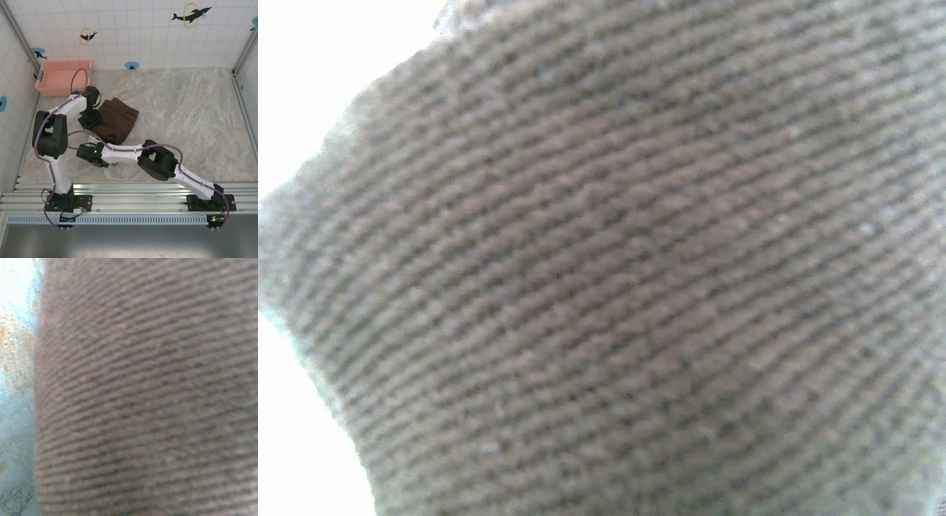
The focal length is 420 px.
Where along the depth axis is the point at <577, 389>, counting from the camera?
Approx. 47 mm
